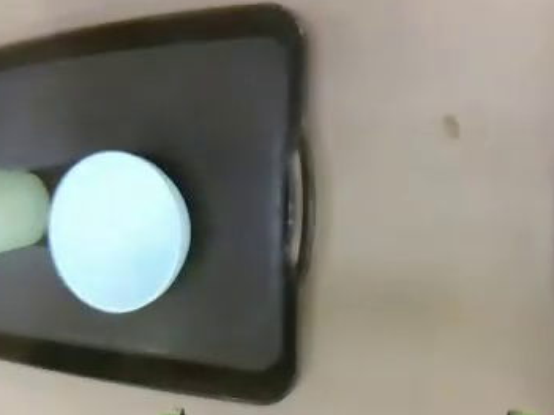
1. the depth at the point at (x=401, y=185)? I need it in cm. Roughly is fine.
39
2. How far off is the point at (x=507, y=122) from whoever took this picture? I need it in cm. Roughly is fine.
37
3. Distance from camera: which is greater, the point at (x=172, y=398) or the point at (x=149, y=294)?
point at (x=172, y=398)
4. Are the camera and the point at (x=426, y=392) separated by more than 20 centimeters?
Yes
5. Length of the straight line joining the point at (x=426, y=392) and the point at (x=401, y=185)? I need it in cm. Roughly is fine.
15
